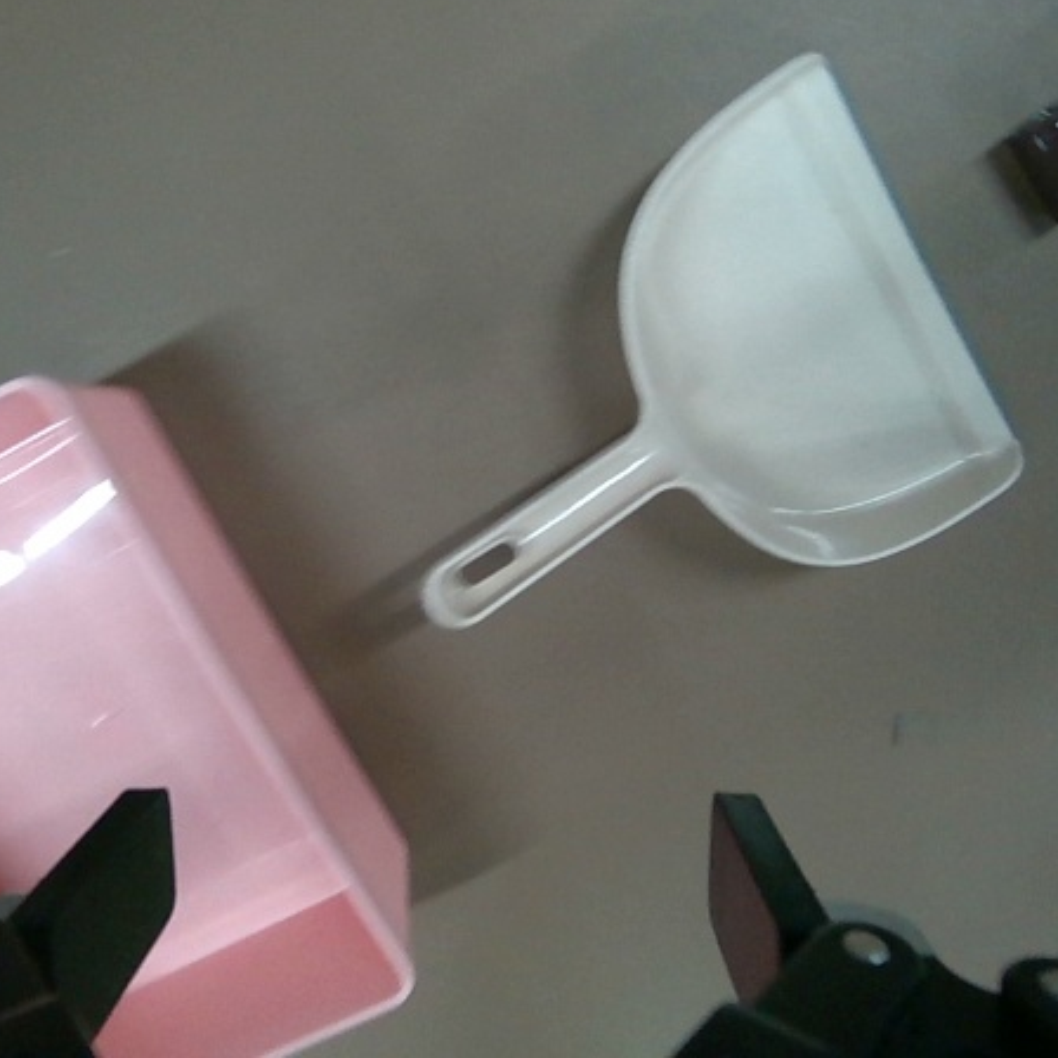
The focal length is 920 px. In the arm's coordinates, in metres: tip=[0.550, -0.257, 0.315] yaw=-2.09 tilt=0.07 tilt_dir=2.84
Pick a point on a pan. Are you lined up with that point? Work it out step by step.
Pan: at (813, 395)
Spot straight below the gripper: (466, 553)
Offset right in the image ≈ 0.177 m
Offset up in the image ≈ 0.063 m
Image right, in the arm's axes = (cos(yaw), sin(yaw)) = (cos(-2.09), sin(-2.09)) = (-0.496, -0.868)
Image up, in the arm's axes = (-sin(yaw), cos(yaw)) = (0.868, -0.496)
Move = offset right × image right + offset up × image up = 0.177 × (-0.496, -0.868) + 0.063 × (0.868, -0.496) = (-0.033, -0.185) m
Target = tip + move = (0.550, -0.257) + (-0.033, -0.185) = (0.517, -0.442) m
Length of the move = √((-0.033)² + (-0.185)²) = 0.188 m
Lined up (within 0.02 m)? 0.188 ≥ 0.02, so no
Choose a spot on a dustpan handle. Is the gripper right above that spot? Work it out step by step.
Dustpan handle: at (525, 544)
Spot straight below the gripper: (466, 553)
Offset right in the image ≈ 0.027 m
Offset up in the image ≈ 0.004 m
Image right, in the arm's axes = (cos(yaw), sin(yaw)) = (cos(-2.09), sin(-2.09)) = (-0.496, -0.868)
Image up, in the arm's axes = (-sin(yaw), cos(yaw)) = (0.868, -0.496)
Move = offset right × image right + offset up × image up = 0.027 × (-0.496, -0.868) + 0.004 × (0.868, -0.496) = (-0.010, -0.025) m
Target = tip + move = (0.550, -0.257) + (-0.010, -0.025) = (0.540, -0.282) m
Length of the move = √((-0.010)² + (-0.025)²) = 0.027 m
Lined up (within 0.02 m)? 0.027 ≥ 0.02, so no
